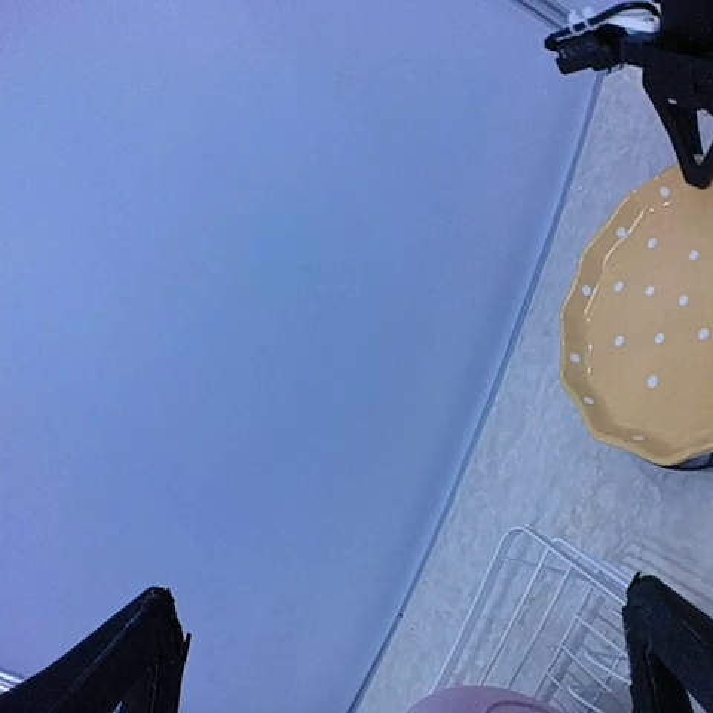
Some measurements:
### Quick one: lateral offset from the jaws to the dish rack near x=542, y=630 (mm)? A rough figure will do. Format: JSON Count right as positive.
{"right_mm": 140}

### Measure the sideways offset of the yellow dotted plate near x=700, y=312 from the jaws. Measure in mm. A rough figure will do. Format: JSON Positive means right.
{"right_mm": 172}

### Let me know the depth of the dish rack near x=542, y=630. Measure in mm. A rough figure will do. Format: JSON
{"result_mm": 435}

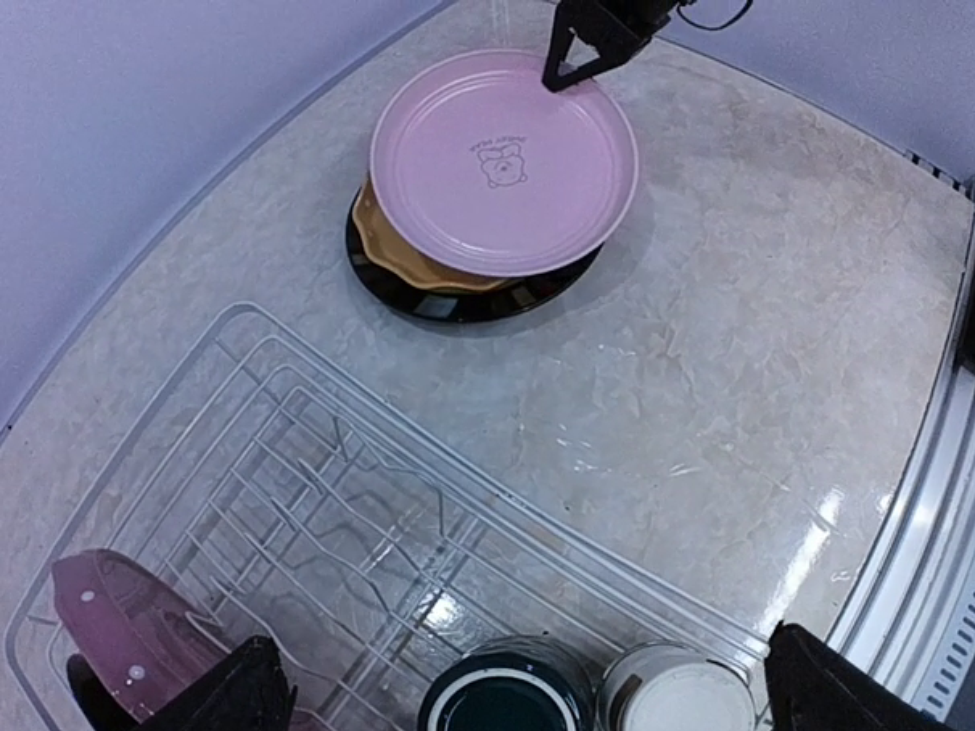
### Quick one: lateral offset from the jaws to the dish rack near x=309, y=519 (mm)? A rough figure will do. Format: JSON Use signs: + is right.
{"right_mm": -149}

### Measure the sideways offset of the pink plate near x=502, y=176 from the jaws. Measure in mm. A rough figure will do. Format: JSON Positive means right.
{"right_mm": -10}

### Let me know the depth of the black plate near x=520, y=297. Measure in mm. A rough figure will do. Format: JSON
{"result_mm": 418}

